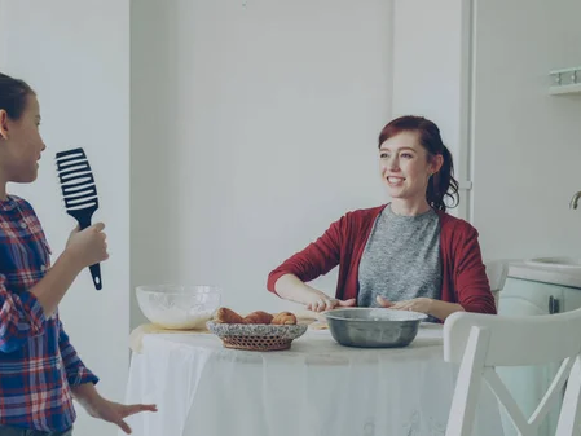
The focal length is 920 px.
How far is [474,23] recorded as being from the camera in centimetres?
314

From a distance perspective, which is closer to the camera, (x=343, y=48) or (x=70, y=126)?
(x=70, y=126)

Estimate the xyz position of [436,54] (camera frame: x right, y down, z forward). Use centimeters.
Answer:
(53, -59, 329)

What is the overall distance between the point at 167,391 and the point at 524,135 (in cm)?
182

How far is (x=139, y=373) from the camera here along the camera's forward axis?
6.79 ft

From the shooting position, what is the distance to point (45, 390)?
154 centimetres

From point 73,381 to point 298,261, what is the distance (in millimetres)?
992

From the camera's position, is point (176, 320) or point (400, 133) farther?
point (400, 133)

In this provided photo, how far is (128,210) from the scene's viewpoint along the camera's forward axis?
119 inches

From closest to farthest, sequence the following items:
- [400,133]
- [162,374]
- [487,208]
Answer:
[162,374], [400,133], [487,208]

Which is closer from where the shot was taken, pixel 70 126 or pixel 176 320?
pixel 176 320

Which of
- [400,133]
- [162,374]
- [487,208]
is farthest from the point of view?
[487,208]

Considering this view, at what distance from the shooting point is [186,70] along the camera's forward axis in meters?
3.30

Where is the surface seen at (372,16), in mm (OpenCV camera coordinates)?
(321, -794, 3596)

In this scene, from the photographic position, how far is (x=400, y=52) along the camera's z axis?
356 centimetres

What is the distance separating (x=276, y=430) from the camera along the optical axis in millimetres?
1806

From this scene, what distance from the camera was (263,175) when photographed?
344cm

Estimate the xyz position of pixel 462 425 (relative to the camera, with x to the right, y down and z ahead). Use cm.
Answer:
(28, 33, 147)

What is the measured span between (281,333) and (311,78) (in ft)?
6.12

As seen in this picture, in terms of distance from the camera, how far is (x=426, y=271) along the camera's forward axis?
8.17 ft

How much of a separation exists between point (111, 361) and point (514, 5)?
1.84 m

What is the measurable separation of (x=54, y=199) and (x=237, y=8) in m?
1.00

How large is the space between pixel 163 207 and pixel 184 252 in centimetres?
18
